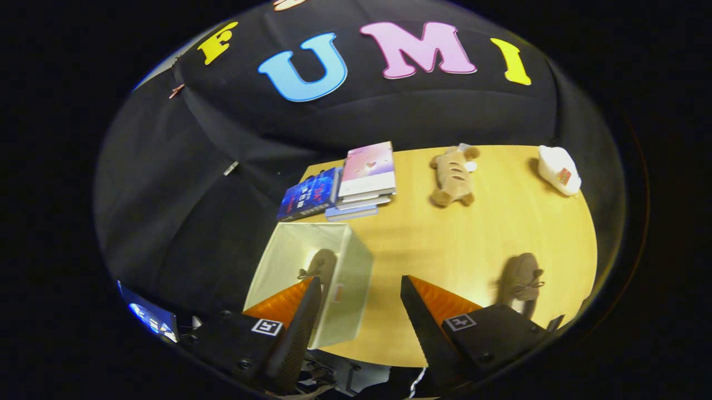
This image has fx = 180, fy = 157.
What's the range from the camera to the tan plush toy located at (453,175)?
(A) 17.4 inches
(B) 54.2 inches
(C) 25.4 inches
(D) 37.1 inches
A
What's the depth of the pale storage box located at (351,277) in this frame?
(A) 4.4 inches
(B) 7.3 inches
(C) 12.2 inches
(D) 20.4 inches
C
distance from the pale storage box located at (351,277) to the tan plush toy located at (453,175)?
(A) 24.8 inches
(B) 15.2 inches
B
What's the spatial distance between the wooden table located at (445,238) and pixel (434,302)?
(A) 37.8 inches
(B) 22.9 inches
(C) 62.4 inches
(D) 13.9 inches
D
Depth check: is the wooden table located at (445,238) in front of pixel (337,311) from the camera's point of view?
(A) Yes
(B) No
B
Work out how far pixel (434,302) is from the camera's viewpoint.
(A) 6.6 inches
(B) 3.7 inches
B
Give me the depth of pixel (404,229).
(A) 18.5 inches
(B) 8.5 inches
A
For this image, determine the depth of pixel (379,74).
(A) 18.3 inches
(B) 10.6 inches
A
